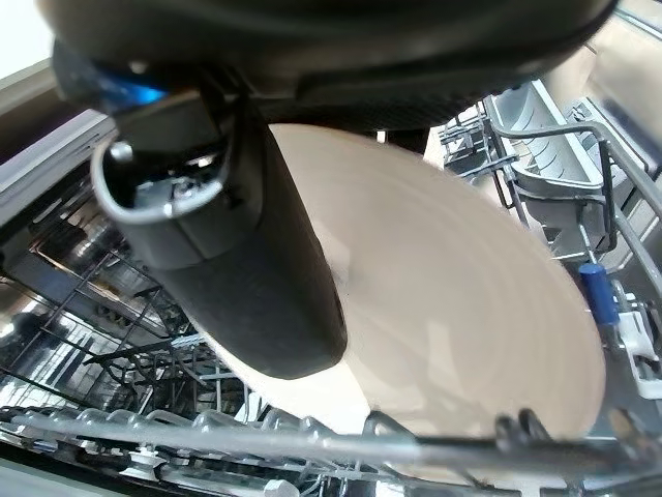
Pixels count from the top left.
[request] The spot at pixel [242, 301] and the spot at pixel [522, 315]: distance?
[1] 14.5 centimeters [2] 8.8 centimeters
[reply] 2
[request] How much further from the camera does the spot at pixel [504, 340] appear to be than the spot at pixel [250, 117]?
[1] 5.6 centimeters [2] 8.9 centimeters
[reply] 1
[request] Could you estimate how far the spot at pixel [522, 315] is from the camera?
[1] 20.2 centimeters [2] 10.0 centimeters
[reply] 2
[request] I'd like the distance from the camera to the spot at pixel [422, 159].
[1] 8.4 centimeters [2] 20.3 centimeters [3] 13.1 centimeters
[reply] 1
